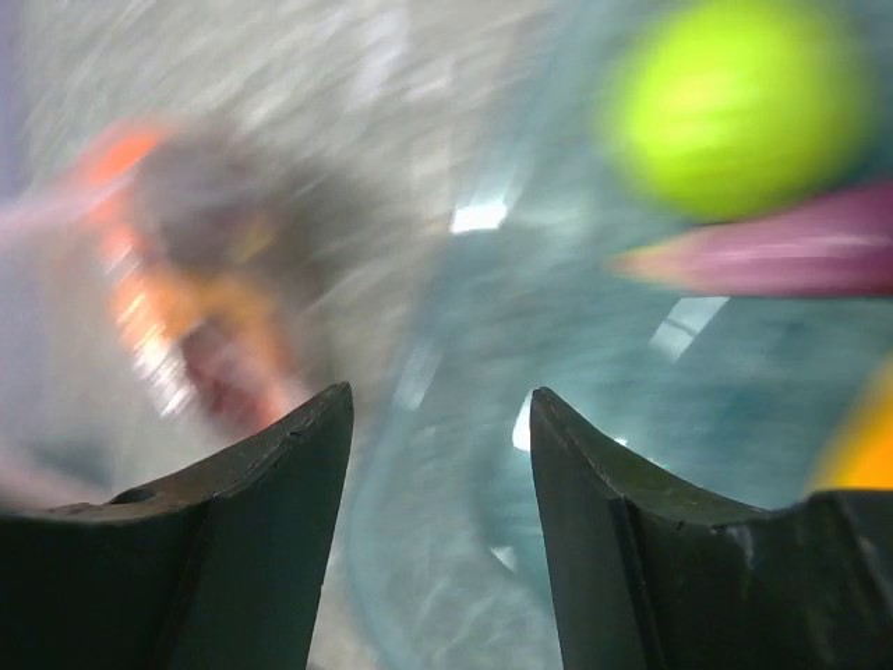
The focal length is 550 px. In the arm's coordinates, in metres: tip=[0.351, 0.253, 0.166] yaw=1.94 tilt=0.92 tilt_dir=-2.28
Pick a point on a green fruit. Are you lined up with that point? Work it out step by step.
Green fruit: pixel (745, 110)
Where the gripper would land, going straight down: (607, 344)
Error right in the image ≈ 0.066 m
Error up in the image ≈ 0.086 m
Image right, in the arm's axes = (cos(yaw), sin(yaw)) = (cos(1.94), sin(1.94)) = (-0.361, 0.933)
Image up, in the arm's axes = (-sin(yaw), cos(yaw)) = (-0.933, -0.361)
Move = error right × image right + error up × image up = 0.066 × (-0.361, 0.933) + 0.086 × (-0.933, -0.361) = (-0.104, 0.031) m
Target = tip + move = (0.351, 0.253) + (-0.104, 0.031) = (0.247, 0.284) m
Distance to move = √((-0.104)² + 0.031²) = 0.109 m
Lined up (within 0.02 m)? 0.109 ≥ 0.02, so no
